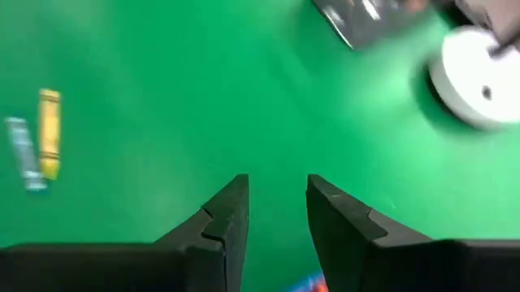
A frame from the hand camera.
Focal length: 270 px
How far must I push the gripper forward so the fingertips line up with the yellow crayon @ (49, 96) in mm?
178
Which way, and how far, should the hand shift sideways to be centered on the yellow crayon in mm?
left: 229
